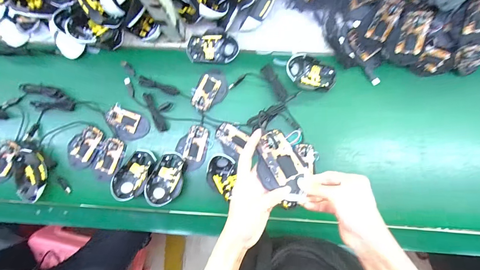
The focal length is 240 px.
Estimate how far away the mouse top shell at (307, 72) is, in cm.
56.1
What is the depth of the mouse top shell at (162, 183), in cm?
55.6
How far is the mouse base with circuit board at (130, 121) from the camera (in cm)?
57.8
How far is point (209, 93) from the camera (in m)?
0.564
